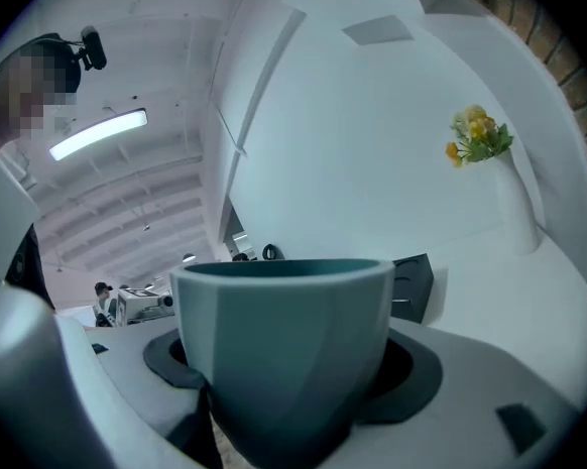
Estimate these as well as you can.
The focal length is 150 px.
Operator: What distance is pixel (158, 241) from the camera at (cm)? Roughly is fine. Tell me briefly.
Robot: Pixel (158, 241) sits 407 centimeters from the camera.
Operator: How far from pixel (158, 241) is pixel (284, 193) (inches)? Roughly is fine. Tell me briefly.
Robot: Taking depth into account, pixel (284, 193) and pixel (158, 241) are 210 inches apart.
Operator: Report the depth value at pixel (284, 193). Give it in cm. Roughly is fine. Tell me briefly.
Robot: Pixel (284, 193) appears at a camera distance of 115 centimeters.
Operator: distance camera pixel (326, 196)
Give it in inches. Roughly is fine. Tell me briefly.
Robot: From the viewpoint of this photo, pixel (326, 196) is 34 inches away.
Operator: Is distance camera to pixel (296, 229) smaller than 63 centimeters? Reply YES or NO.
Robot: NO.
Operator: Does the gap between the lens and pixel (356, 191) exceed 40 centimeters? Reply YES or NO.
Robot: YES.
